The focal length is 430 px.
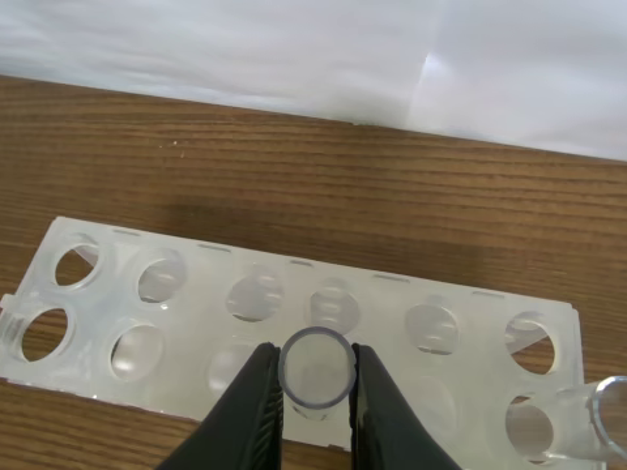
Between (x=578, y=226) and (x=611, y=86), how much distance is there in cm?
7.9

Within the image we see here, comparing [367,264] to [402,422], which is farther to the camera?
[367,264]

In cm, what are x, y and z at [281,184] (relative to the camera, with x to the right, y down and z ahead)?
(-2.0, -3.1, 26.6)

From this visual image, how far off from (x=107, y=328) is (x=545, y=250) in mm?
230

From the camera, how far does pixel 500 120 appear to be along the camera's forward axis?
0.864ft

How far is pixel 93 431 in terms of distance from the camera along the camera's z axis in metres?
0.204

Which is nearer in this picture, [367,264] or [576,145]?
[367,264]

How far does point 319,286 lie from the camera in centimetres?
13.7

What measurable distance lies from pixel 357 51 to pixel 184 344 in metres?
0.183

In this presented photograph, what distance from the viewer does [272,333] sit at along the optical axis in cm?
13.3

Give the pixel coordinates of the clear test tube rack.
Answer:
(148, 320)

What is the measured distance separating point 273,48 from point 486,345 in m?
0.198

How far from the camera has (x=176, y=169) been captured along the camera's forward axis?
0.894 ft

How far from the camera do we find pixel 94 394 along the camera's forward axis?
0.125m

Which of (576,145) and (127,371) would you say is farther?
(576,145)

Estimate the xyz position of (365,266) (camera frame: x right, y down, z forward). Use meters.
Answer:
(0.029, 0.018, 0.241)

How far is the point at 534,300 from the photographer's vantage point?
0.442 ft

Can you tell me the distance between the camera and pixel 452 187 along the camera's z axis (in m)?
0.266
